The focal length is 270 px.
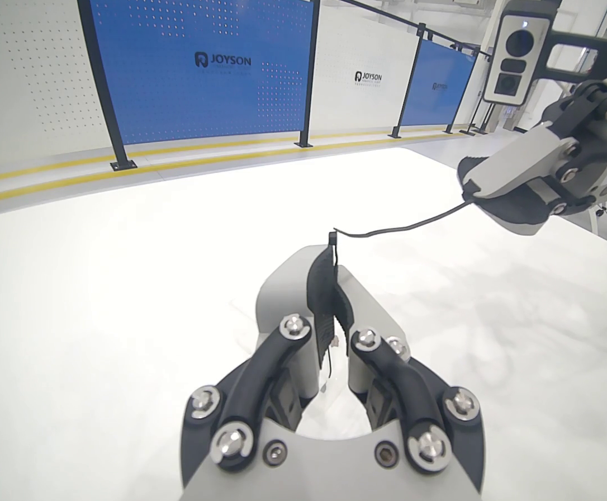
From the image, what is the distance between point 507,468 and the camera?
14.4 cm

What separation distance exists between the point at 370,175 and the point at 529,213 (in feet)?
1.38

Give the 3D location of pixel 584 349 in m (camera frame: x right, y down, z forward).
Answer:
(0.276, 0.097, 0.220)

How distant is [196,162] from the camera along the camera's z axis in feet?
7.13

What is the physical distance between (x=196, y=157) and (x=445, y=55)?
10.638 ft

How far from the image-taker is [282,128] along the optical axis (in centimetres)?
259.3

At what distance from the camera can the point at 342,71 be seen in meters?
2.65

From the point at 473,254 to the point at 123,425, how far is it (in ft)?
1.29

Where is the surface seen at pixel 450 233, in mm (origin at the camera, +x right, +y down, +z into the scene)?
(215, -26, 375)

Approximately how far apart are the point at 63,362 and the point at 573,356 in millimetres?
428

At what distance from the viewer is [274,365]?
7.8 cm

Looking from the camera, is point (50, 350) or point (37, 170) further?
point (37, 170)

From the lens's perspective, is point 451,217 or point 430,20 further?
point 430,20

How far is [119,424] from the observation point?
15.9 cm

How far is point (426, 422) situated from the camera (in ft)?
0.20

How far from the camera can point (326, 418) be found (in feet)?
0.55

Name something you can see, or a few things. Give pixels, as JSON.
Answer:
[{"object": "thin black plastic zip tie", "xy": [369, 234]}]

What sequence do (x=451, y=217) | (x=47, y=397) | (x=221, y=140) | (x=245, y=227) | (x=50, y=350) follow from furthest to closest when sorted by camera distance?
(x=221, y=140) → (x=451, y=217) → (x=245, y=227) → (x=50, y=350) → (x=47, y=397)
